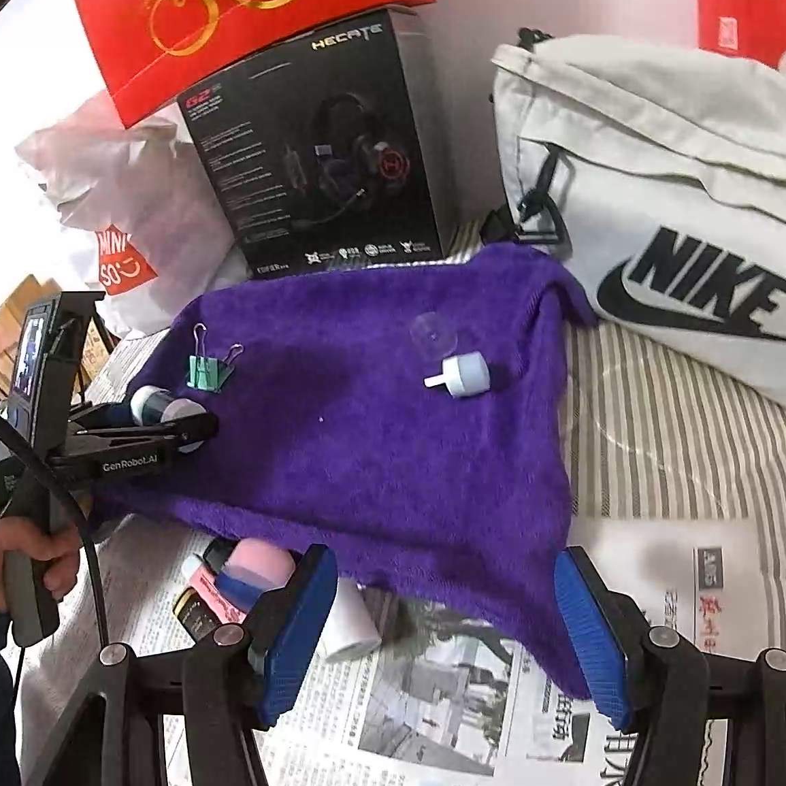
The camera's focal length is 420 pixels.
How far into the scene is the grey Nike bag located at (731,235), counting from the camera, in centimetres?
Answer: about 16 centimetres
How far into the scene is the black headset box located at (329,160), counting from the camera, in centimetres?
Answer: about 28 centimetres
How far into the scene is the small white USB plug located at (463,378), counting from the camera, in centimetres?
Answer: about 23 centimetres
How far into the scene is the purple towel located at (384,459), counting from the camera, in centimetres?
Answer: about 23 centimetres
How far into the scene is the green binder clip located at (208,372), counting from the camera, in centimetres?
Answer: about 29 centimetres
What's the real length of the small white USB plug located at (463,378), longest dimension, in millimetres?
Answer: about 38 millimetres
